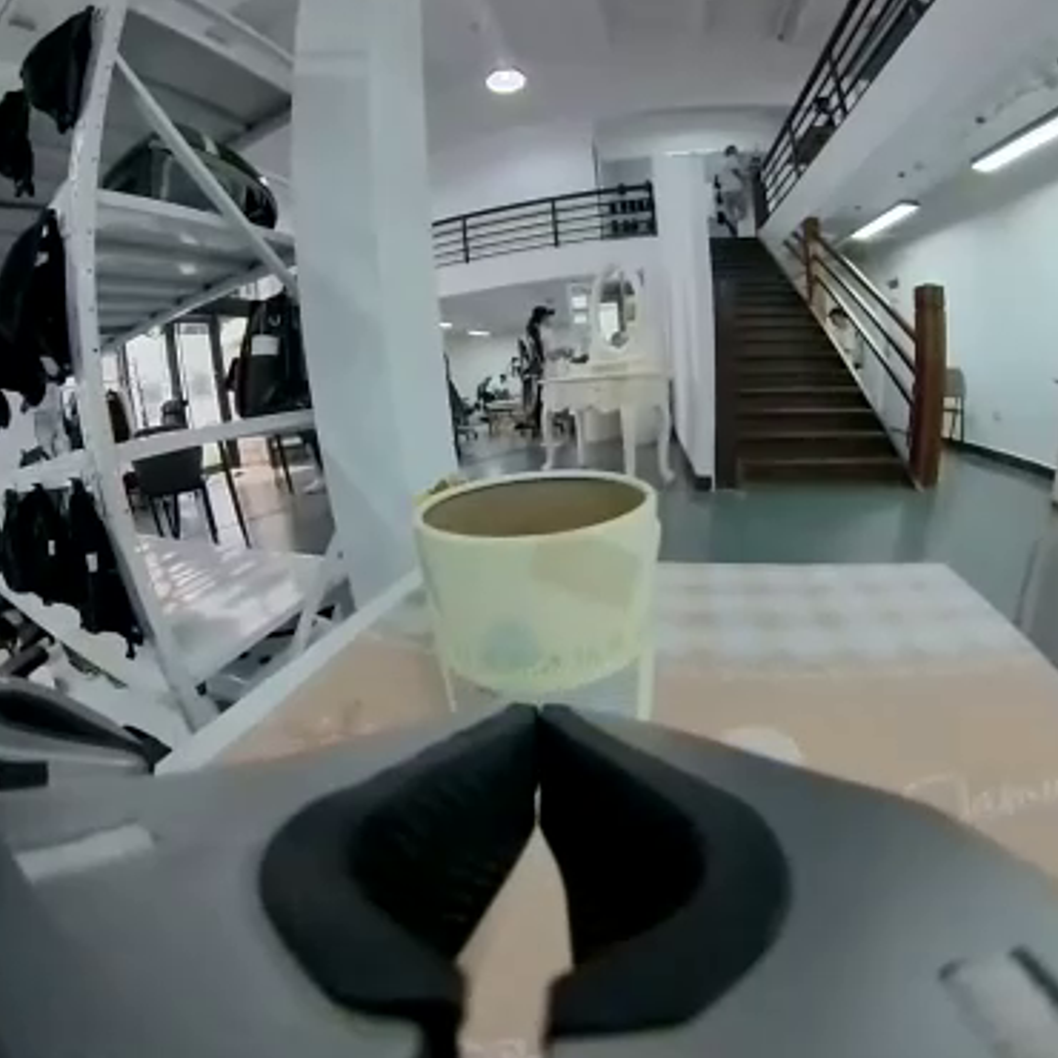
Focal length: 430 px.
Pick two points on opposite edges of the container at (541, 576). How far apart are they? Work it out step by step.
Physical size: about 14.7 cm
Edge pixels: (423, 578), (652, 592)
Apparent size = sqrt((652 - 423)^2 + (592 - 578)^2) = 229 px
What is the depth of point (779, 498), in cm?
240.3
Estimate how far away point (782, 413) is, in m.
2.982
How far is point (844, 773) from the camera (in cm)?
23.7
